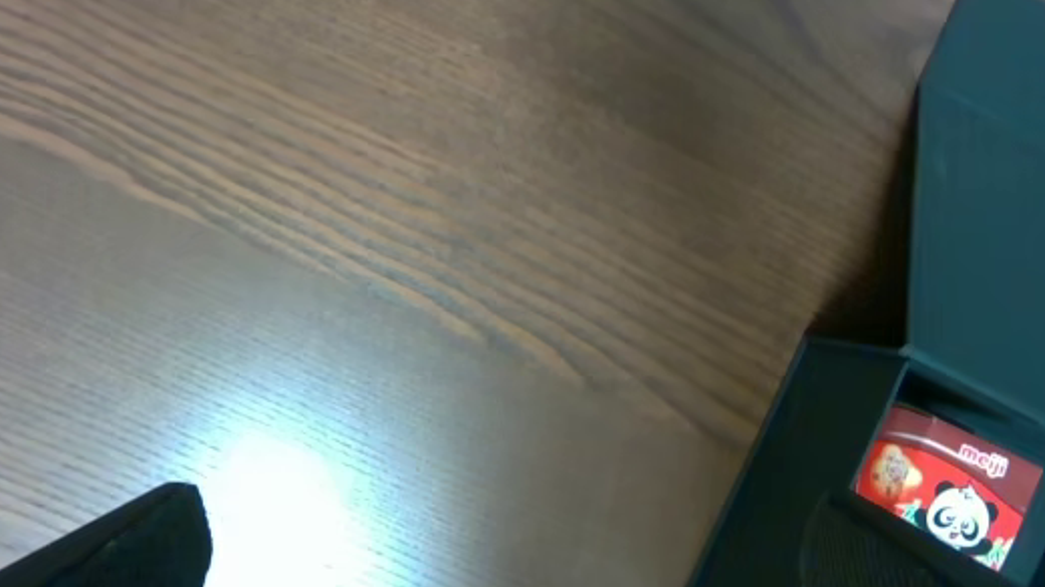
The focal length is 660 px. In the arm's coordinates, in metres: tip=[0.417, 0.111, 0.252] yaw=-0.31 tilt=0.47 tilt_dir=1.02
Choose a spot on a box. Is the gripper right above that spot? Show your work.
Box: pixel (1011, 360)
Spot straight below the gripper: (442, 348)
Error right in the picture ≈ 0.270 m
Error up in the picture ≈ 0.000 m
Picture right, in the arm's axes = (cos(yaw), sin(yaw)) = (cos(-0.31), sin(-0.31)) = (0.952, -0.305)
Picture up, in the arm's axes = (-sin(yaw), cos(yaw)) = (0.305, 0.952)
Move = error right · picture right + error up · picture up = 0.270 · (0.952, -0.305) + 0.000 · (0.305, 0.952) = (0.257, -0.082) m
New position = tip + move = (0.417, 0.111) + (0.257, -0.082) = (0.674, 0.029) m
Distance to move = √(0.257² + (-0.082)²) = 0.270 m
Lined up (within 0.02 m)? 0.270 ≥ 0.02, so no
